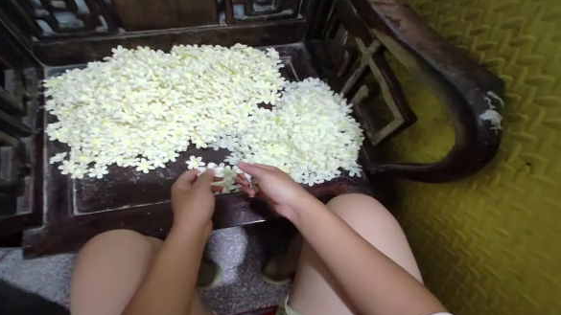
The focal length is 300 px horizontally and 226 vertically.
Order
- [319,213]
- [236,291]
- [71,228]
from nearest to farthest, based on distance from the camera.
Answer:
[319,213] < [71,228] < [236,291]

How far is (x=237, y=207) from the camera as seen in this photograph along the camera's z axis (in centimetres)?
49.9

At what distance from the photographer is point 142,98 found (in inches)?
18.85

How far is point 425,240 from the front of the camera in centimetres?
50.1

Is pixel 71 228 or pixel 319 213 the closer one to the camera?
pixel 319 213

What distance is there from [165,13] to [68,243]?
0.544 m

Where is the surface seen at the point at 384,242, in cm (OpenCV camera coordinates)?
(13.0, 14.4, 38.9)

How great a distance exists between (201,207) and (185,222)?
0.092 feet

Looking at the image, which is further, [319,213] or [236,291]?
[236,291]

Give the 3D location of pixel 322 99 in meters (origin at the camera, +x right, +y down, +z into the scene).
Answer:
(0.072, -0.136, 0.570)

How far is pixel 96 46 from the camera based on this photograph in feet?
1.952

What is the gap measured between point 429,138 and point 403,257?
23.3 centimetres

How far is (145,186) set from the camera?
1.626 feet

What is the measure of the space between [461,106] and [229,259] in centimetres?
67.9

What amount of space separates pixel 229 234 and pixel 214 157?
0.375m

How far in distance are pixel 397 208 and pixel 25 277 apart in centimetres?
91.4

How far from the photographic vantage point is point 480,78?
13.81 inches

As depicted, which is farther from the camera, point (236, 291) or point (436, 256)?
point (236, 291)

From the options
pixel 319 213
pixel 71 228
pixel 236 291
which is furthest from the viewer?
pixel 236 291

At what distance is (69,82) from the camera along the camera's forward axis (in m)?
0.535

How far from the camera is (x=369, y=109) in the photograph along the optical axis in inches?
20.65

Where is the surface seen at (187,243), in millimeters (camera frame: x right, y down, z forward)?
(-95, 117, 292)

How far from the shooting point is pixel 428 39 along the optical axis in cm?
40.5
